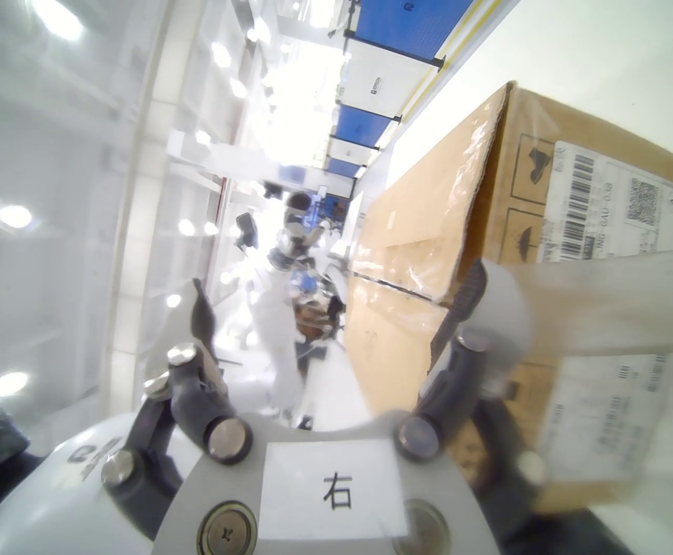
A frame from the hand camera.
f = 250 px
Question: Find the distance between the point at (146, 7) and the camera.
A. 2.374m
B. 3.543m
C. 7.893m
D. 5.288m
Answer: B.

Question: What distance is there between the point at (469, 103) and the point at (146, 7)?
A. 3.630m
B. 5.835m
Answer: B.

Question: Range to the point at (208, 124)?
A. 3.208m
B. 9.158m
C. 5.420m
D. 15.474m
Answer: C.

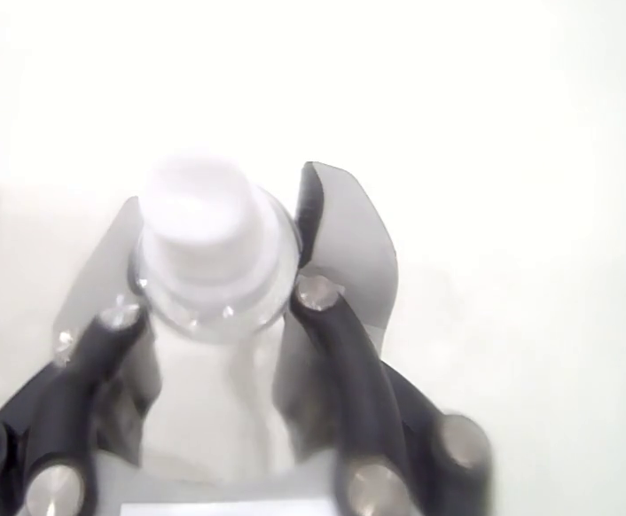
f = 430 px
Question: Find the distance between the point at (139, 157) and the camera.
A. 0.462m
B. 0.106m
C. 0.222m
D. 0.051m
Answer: C.

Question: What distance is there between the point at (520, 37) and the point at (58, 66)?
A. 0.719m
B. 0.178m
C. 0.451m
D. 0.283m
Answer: D.

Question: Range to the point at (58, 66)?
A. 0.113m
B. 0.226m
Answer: B.

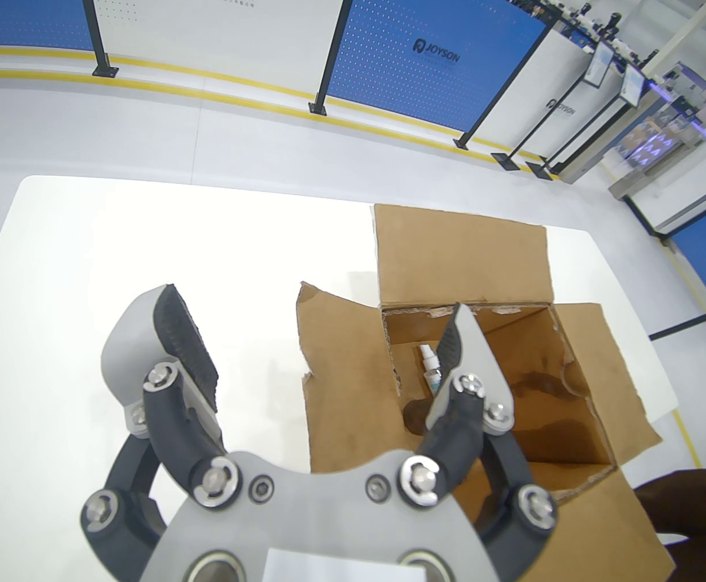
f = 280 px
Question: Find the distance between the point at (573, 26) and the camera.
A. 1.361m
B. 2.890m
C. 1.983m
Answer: C.

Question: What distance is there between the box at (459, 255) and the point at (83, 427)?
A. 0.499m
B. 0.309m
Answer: A.

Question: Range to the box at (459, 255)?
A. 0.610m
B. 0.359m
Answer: B.

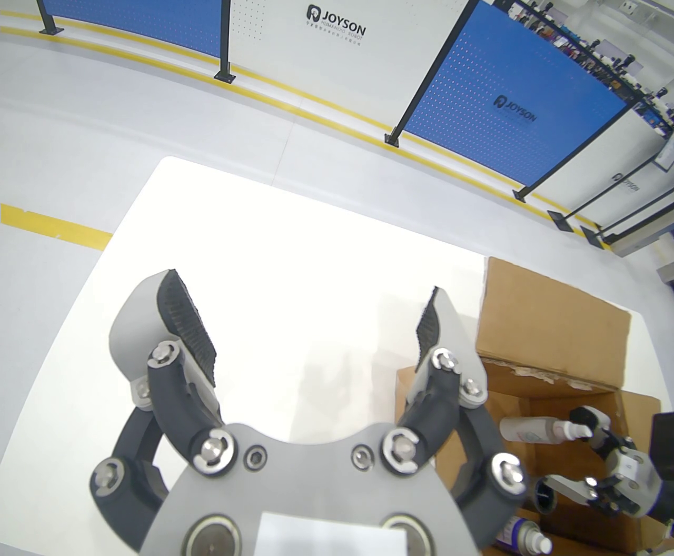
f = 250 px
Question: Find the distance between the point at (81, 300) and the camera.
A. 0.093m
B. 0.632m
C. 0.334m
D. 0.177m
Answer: C.

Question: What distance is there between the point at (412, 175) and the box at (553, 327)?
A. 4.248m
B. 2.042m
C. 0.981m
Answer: B.

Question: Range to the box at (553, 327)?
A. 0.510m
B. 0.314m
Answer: B.

